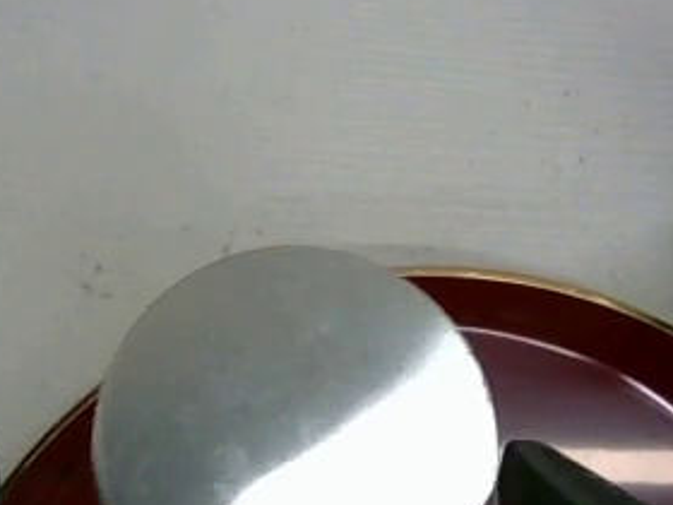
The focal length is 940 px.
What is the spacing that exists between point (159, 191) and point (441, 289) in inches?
3.72

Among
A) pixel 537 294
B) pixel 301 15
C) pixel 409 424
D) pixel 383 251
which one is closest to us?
pixel 409 424

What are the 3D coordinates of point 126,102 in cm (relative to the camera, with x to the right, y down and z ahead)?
(-6.9, -4.8, 30.8)

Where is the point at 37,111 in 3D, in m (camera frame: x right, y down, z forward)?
(-0.097, -0.045, 0.303)

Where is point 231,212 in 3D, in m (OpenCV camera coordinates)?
(-0.034, -0.012, 0.301)

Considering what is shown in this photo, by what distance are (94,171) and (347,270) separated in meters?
0.18

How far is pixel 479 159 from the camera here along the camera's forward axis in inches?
12.57

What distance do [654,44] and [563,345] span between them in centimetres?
11.7

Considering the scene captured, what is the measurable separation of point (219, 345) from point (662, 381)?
0.653 ft

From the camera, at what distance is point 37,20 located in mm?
312

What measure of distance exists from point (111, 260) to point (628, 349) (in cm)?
16.1

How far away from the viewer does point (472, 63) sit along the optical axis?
330mm

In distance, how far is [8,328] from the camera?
0.918 ft

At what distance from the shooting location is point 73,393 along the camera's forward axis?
0.28 metres

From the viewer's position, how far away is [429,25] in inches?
13.08

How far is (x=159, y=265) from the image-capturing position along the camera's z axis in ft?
0.96

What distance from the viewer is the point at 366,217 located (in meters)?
0.31

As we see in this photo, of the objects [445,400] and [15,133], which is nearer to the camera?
[445,400]

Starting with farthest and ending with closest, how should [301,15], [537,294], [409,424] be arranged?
[301,15] > [537,294] > [409,424]

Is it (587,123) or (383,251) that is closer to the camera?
(383,251)

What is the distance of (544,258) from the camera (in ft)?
1.02

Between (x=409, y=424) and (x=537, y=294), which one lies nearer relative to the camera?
(x=409, y=424)

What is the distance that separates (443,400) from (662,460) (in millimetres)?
184
